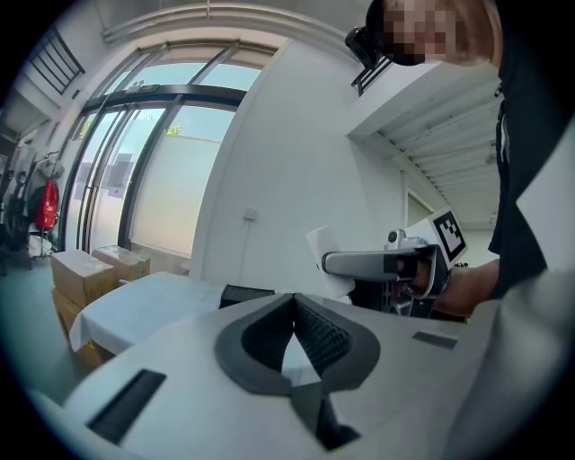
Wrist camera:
So how far away from us is the spot at (346,275) in this picture? (in inches) No need to be exact.
5 in.
If I'm looking through this camera, how far away is the spot at (361,160)? (in inches) No need to be exact.
54 in.
How far away does the spot at (281,184) sit from the point where this was shot? (in inches) No need to be exact.
43 in.
Which lies at a shorter distance from the camera: the spot at (178,292) or the spot at (221,318)?
The spot at (221,318).
Straight-line distance, the spot at (185,297) to the spot at (251,125)? (in inches) No need to be exact.
54 in.
Estimate depth: the spot at (251,125). (in inches) No need to be exact.
40 in.
distance camera the spot at (185,297)
(in inches) No need to be exact.
20 in.
